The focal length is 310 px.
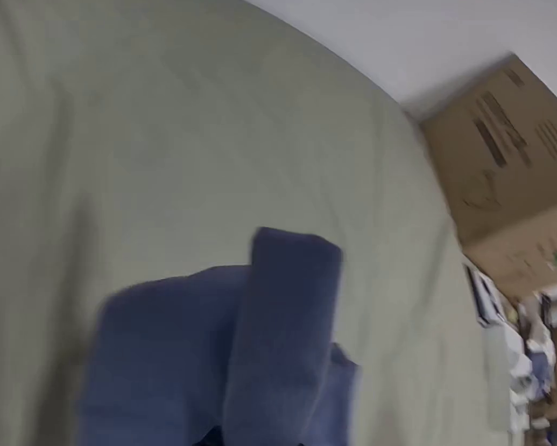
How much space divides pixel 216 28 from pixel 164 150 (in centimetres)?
43.3

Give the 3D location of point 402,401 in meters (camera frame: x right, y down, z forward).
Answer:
(0.186, 0.242, 0.363)

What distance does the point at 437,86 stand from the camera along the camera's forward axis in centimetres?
99.1

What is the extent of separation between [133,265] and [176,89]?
27.9cm

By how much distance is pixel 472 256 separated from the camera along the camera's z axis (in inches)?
30.35

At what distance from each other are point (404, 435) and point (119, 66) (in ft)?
2.166

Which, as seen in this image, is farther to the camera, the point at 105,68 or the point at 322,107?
the point at 322,107

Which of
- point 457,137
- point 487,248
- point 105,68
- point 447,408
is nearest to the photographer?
point 105,68

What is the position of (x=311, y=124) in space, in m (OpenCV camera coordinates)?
(0.063, -0.185, 0.561)

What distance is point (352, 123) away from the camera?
0.689 metres

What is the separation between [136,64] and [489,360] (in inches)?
37.22

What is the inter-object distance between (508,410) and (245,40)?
103.6cm

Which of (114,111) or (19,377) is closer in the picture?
(19,377)

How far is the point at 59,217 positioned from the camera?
0.227m

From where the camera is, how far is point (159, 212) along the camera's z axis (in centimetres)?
28.9

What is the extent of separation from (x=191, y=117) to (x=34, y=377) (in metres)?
0.348

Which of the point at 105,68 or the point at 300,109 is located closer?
the point at 105,68

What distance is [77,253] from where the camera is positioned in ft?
0.729

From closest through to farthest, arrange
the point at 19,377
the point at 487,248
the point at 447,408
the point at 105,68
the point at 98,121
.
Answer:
the point at 19,377 → the point at 98,121 → the point at 105,68 → the point at 447,408 → the point at 487,248

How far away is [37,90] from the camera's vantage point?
0.277m

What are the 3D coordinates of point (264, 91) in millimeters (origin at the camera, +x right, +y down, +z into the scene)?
(-21, -241, 533)

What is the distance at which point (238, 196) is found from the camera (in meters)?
0.359

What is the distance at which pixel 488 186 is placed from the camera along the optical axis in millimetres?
762
